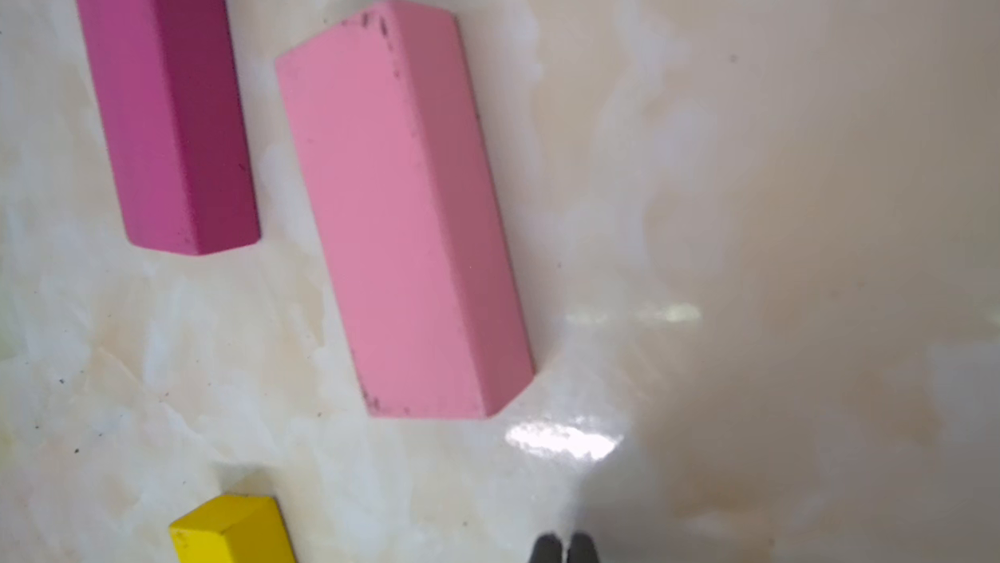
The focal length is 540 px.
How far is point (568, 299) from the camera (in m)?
0.09
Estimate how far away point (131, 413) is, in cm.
17.6
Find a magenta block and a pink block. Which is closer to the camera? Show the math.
Magenta block: at (164, 81), depth ≈ 10.3 cm
Pink block: at (404, 205), depth ≈ 8.1 cm
Comparison: 8.1 < 10.3
Closer: pink block
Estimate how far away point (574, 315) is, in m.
0.09
